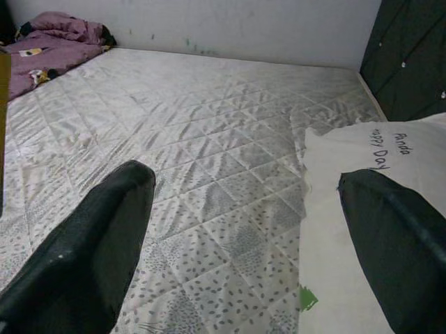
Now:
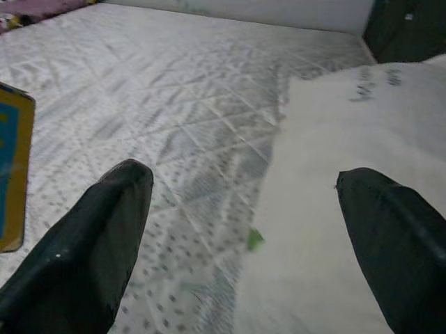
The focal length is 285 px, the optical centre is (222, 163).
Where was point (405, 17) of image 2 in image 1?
[401, 65]
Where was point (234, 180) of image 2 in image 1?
[270, 232]
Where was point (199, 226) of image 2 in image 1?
[250, 280]
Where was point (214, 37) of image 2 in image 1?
[226, 81]
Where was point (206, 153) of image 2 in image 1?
[243, 207]
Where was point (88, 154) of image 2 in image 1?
hidden
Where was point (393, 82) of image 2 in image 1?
[402, 149]
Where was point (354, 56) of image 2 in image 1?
[355, 93]
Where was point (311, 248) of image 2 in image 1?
[359, 310]
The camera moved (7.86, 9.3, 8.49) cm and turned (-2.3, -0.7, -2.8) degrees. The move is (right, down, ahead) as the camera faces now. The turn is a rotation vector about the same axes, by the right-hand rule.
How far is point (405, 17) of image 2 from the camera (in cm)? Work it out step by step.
In image 1: (401, 65)
Lens distortion: small
Corrected for the turn = (401, 65) rotated by (2.3, 0.7, 2.8) degrees = (413, 60)
Parallax in y = 60 − 17 = 43 px
Pixels from centre = 60 − 163 = -103 px
Depth = (focal length × move down − pixels from centre × move ahead) ÷ parallax = (285 × 9.3 − (-103) × 8.49) ÷ 43 = (2650.5 − (-874.47)) ÷ 43 = 3524.97 ÷ 43 = 82.0 cm
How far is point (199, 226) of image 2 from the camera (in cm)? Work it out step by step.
In image 1: (250, 280)
Lens distortion: small
Corrected for the turn = (250, 280) rotated by (2.3, 0.7, 2.8) degrees = (248, 268)
Parallax in x = 248 − 199 = 49 px
Pixels from centre = 248 − 222 = 26 px
Depth = (focal length × move right − pixels from centre × move ahead) ÷ parallax = (285 × 7.86 − 26 × 8.49) ÷ 49 = (2240.1 − 220.74) ÷ 49 = 2019.36 ÷ 49 = 41.2 cm
